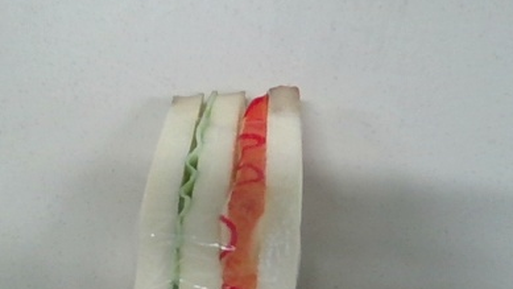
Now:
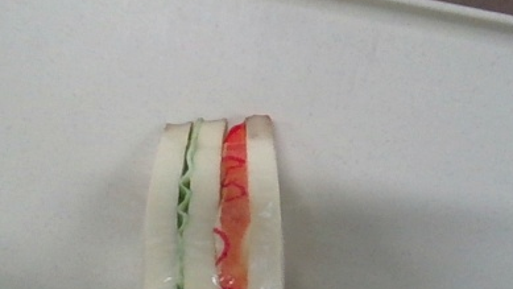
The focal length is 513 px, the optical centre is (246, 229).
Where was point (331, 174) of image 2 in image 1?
[359, 144]
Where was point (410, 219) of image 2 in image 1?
[447, 192]
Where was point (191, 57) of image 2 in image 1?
[202, 16]
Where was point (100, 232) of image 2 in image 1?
[107, 214]
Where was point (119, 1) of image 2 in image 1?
out of view
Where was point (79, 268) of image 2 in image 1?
[85, 254]
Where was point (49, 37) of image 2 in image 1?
out of view
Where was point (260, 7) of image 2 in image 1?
out of view
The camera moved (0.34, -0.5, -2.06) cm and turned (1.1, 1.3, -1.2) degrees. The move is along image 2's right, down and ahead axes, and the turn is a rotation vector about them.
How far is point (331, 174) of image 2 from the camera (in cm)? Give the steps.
In image 1: (359, 144)
Lens distortion: small
Without the rotation = (359, 144) rotated by (-1.1, -1.3, 1.2) degrees = (348, 157)
Disparity in x = 348 - 331 = 17 px
Pixels from centre = 348 - 246 = 102 px
Depth = (focal length × move right - pixels from centre × move ahead) / disparity = (513 × 0.34 - 102 × (-2.06)) / 17 = (174.42 - (-210.12)) / 17 = 384.54 / 17 = 22.6 cm
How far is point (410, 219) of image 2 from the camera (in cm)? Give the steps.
In image 1: (447, 192)
Lens distortion: small
Without the rotation = (447, 192) rotated by (-1.1, -1.3, 1.2) degrees = (434, 206)
Disparity in x = 434 - 410 = 24 px
Pixels from centre = 434 - 246 = 188 px
Depth = (focal length × move right - pixels from centre × move ahead) / disparity = (513 × 0.34 - 188 × (-2.06)) / 24 = (174.42 - (-387.28)) / 24 = 561.7 / 24 = 23.4 cm
